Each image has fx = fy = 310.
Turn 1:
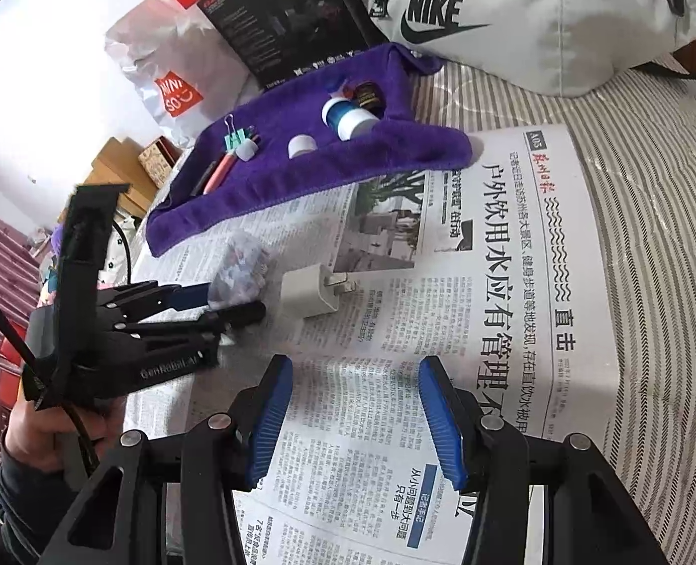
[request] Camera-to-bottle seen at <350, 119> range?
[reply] Approx. 23.1 centimeters.
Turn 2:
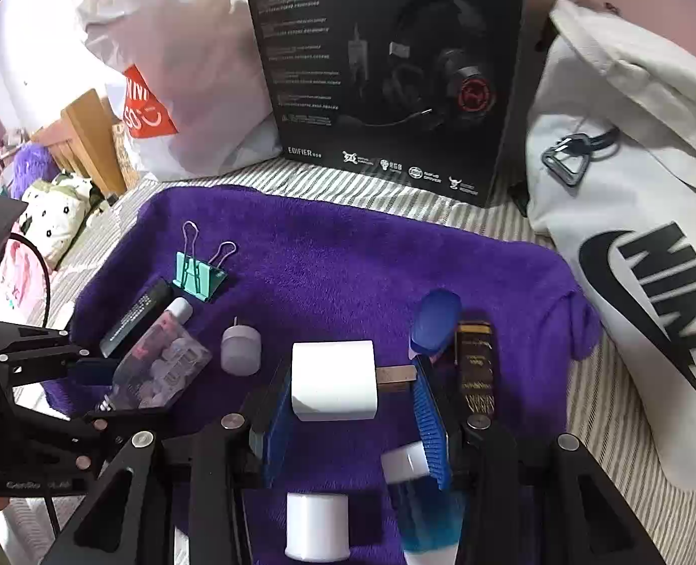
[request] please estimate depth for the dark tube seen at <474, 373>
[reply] Approx. 15.0 centimeters.
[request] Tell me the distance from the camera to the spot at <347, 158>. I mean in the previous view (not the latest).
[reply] Approx. 22.8 centimeters.
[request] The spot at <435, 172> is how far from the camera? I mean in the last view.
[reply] Approx. 24.0 centimeters.
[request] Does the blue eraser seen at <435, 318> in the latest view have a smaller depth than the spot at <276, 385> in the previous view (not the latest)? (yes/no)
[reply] No.
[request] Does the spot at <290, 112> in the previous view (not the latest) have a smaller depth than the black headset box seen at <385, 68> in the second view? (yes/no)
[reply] No.
